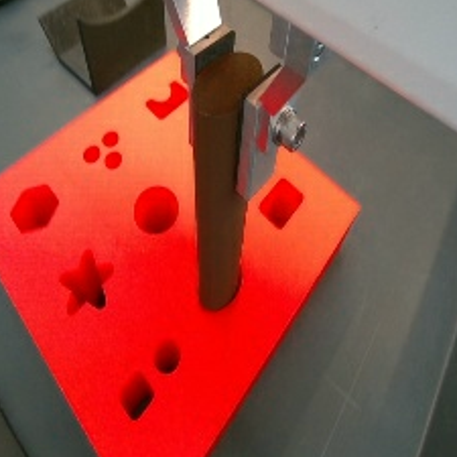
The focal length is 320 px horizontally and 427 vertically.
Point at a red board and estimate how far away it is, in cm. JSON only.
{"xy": [90, 236], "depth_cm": 23.5}
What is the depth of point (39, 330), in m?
0.203
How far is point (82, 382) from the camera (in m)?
0.190
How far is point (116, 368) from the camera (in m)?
0.195
